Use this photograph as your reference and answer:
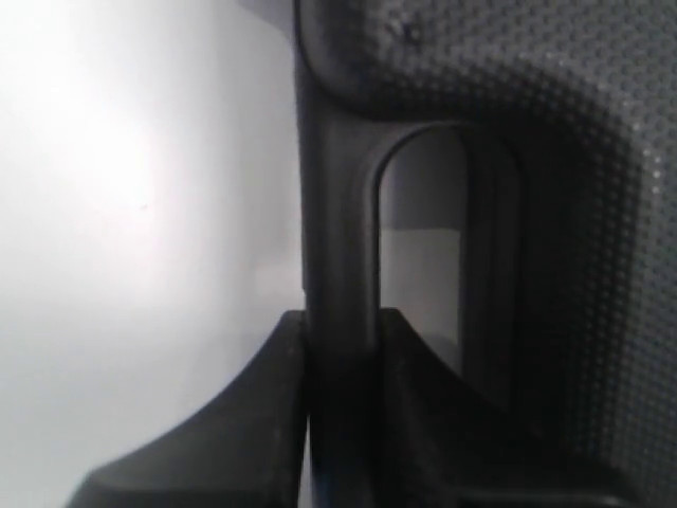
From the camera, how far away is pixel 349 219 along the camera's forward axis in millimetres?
92

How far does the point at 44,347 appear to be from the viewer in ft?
0.427

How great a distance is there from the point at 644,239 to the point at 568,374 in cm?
2.6

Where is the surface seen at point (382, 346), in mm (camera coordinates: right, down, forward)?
(9, 22, 99)

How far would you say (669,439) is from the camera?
88 mm

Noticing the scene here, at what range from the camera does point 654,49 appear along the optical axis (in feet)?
0.241

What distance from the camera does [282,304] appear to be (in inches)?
5.28

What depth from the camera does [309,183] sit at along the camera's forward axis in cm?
9.2

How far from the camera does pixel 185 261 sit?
5.08 inches

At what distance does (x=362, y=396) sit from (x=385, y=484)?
16 millimetres

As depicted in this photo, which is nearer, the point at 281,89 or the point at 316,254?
the point at 316,254

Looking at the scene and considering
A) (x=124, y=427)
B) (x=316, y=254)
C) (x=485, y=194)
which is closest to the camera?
(x=316, y=254)

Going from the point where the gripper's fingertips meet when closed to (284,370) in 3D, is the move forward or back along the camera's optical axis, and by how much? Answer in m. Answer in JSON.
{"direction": "back", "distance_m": 0.032}

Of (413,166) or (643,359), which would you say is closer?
(643,359)

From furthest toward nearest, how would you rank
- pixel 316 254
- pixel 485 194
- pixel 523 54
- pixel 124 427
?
pixel 124 427
pixel 485 194
pixel 316 254
pixel 523 54

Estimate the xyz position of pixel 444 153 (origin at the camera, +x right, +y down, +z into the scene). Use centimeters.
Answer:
(2.7, -1.9, 13.1)

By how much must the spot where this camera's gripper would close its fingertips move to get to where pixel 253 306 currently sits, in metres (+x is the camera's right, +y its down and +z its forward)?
(-0.023, -0.012, 0.014)

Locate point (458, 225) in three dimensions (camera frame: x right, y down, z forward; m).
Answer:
(0.032, -0.001, 0.136)

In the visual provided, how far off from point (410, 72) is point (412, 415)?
0.159ft

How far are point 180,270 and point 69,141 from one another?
3.9cm

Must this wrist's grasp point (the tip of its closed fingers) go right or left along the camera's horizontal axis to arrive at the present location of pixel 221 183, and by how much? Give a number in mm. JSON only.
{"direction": "left", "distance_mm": 29}

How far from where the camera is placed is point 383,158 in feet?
0.298

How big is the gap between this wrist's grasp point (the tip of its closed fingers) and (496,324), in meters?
0.035

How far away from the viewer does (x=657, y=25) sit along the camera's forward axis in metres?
0.073

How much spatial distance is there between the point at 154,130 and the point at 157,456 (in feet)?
0.265

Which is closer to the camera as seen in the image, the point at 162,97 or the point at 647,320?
the point at 647,320

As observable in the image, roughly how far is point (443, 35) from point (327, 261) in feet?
0.139
